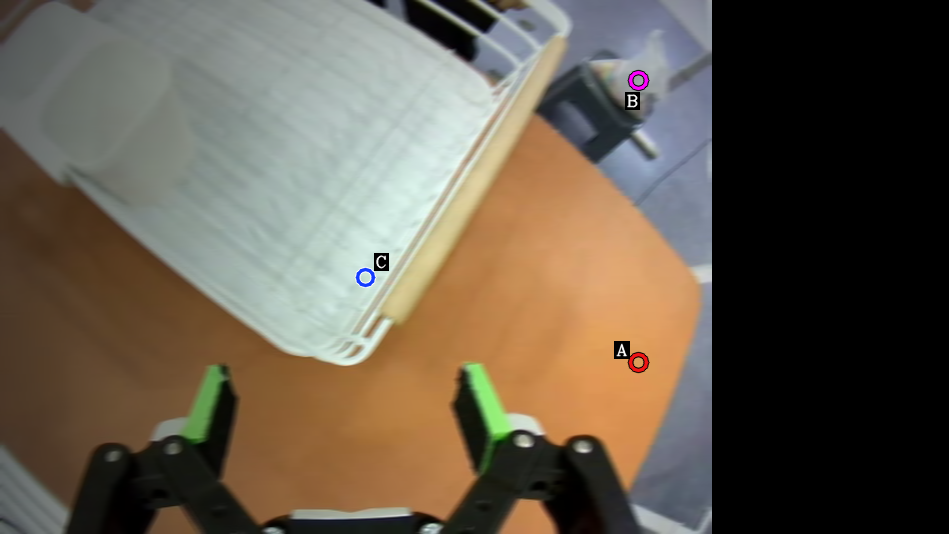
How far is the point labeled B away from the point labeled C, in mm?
Approximately 1071 millimetres.
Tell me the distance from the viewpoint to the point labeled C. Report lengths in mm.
It's roughly 314 millimetres from the lens.
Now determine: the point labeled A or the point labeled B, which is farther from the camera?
Probably the point labeled B.
